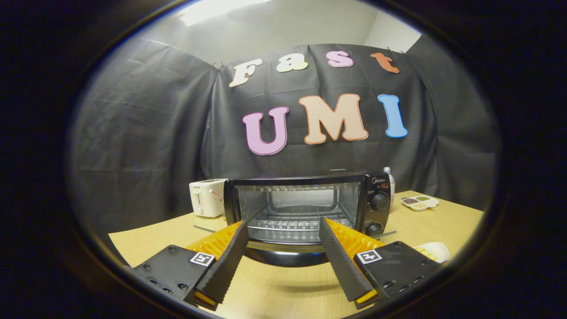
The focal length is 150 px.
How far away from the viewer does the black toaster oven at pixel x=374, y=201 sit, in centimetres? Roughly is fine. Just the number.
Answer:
23
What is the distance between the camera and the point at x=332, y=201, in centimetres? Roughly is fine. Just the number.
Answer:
45
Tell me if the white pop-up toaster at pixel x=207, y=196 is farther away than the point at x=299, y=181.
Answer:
yep
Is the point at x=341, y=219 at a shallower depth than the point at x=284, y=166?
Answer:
yep
